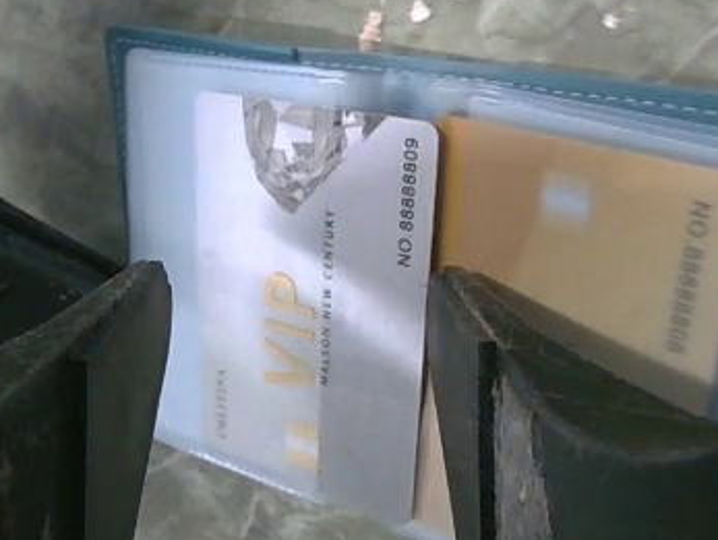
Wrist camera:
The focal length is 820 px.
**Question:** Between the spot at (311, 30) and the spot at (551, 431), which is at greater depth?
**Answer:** The spot at (311, 30).

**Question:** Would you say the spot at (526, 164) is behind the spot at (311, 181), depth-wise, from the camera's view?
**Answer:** No.

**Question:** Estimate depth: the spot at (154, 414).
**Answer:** Approximately 145 mm.

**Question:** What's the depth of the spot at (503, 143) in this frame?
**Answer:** Approximately 137 mm.

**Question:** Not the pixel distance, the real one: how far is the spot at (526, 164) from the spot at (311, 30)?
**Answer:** Approximately 56 mm.

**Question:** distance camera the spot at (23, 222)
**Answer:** Approximately 192 mm.

